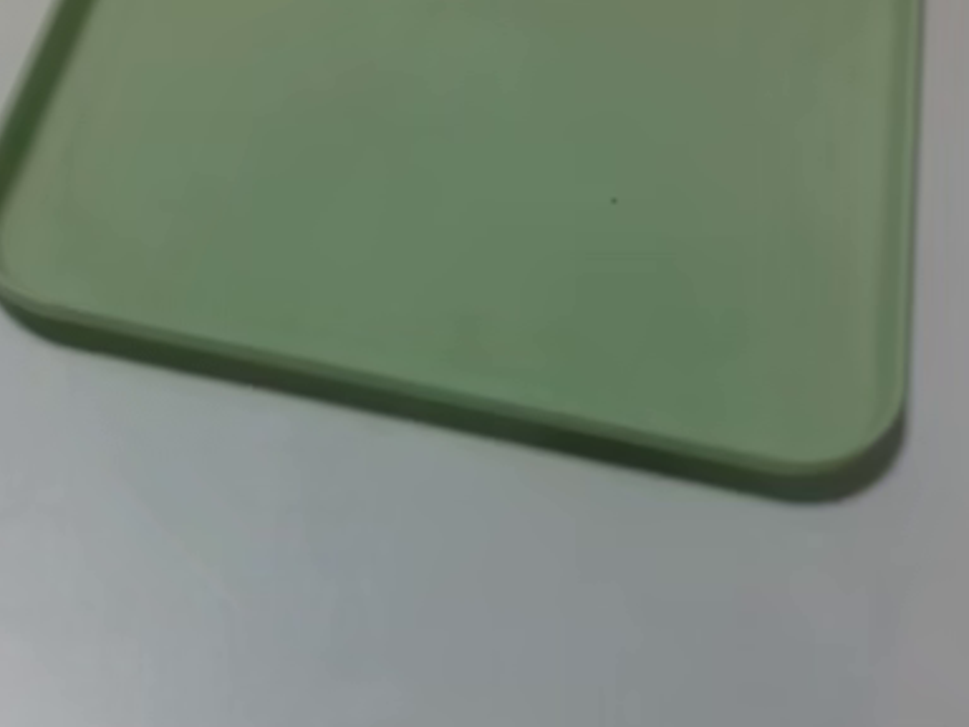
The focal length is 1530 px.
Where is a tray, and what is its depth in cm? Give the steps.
Location: (493, 99)
Endpoints: (4, 125), (915, 161)
Size in the image = sqrt((915 - 4)^2 + (161 - 125)^2) = 912 px
Physical size: about 26.4 cm
Distance = focal length * physical size / size in the image = 1530 * 26.4 / 912 = 44.3 cm
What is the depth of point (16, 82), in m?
0.45
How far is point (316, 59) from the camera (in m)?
0.47
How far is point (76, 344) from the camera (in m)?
0.41
